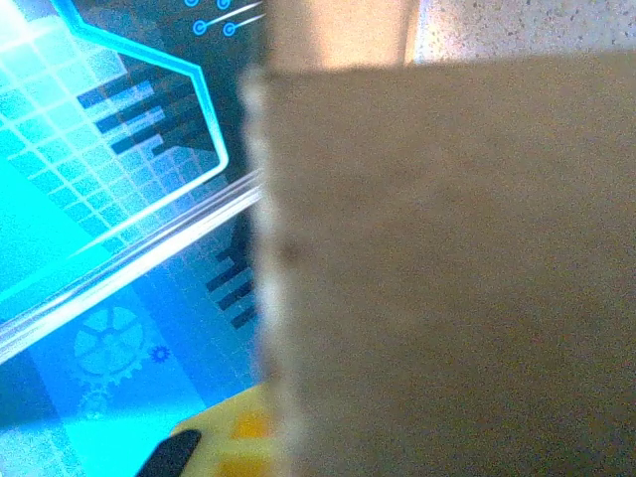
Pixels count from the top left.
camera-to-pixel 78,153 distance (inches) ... 20.0
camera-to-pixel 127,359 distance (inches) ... 25.7
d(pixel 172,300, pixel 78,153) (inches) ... 11.7
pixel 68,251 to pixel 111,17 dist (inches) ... 14.9
